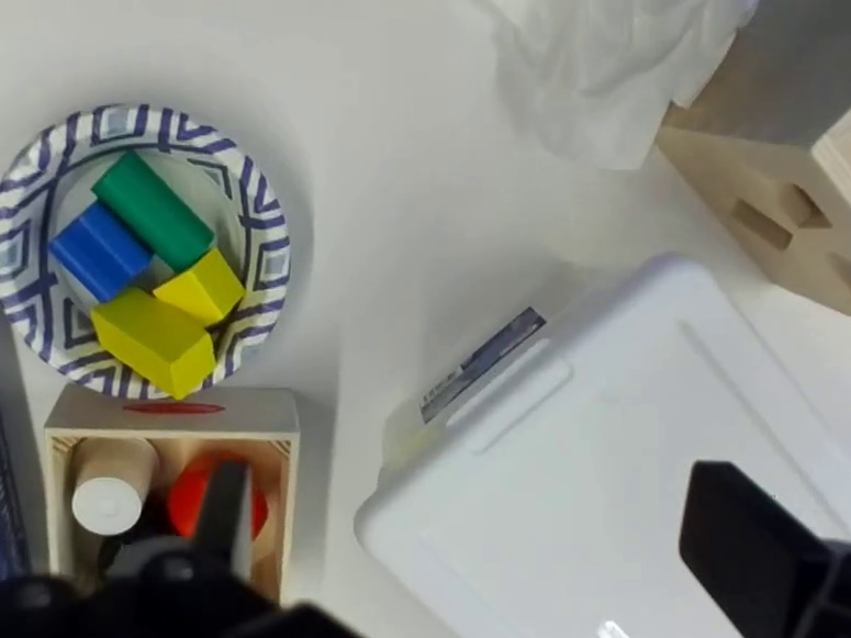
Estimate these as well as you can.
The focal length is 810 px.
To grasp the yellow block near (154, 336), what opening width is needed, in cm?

It's about 3.8 cm across.

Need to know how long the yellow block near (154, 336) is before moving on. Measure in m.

I'd guess 0.063 m.

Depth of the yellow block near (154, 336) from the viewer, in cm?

Roughly 40.4 cm from the viewpoint.

